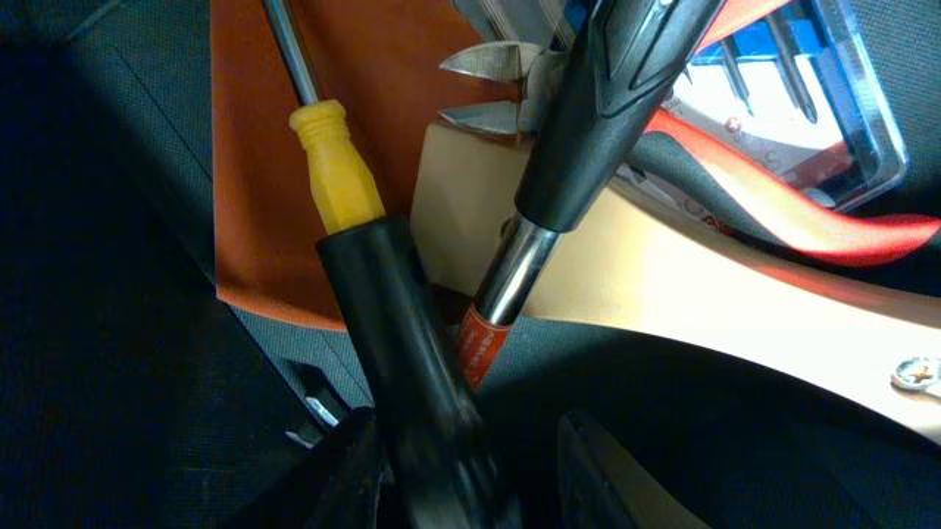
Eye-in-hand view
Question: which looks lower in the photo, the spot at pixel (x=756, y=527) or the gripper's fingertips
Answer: The spot at pixel (x=756, y=527) is lower in the photo.

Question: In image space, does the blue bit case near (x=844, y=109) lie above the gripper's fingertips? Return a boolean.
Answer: True.

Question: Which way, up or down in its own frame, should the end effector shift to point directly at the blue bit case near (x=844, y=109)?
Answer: Shift up.

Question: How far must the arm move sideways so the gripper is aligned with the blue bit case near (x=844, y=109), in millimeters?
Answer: 87 millimeters to the right, approximately.

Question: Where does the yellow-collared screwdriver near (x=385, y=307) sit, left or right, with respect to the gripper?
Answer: Going by the photo, left.

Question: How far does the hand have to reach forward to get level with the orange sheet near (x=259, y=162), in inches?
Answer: Still 1.5 inches.

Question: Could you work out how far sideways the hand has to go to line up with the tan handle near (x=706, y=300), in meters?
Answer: Just about 0.044 meters to the right.

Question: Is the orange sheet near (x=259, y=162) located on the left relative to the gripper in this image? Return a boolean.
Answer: true

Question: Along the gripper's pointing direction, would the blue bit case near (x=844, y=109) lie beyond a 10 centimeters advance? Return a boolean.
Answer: false

